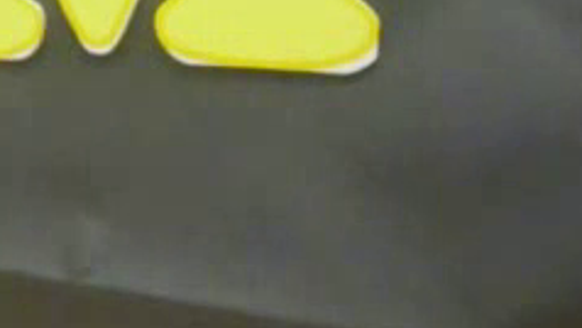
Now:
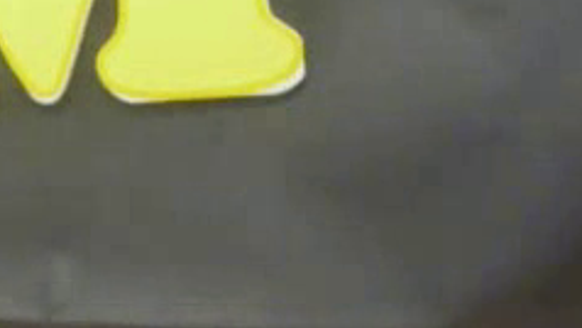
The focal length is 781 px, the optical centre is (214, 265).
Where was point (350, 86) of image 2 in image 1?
[423, 76]
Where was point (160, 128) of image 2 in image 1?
[214, 95]
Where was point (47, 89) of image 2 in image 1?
[100, 39]
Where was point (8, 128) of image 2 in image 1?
[53, 75]
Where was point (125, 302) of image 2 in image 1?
[153, 272]
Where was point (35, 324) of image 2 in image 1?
[56, 284]
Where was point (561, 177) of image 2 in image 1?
out of view
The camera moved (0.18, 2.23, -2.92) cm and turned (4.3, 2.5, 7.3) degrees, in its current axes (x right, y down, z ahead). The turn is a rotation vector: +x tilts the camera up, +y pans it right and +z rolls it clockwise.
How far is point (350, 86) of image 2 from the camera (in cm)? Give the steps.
Match in image 1: (423, 76)
Lens distortion: too large to triangulate
Depth ≈ 48.1 cm
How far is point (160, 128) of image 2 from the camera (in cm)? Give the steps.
Match in image 1: (214, 95)
Lens distortion: too large to triangulate
Depth ≈ 52.6 cm
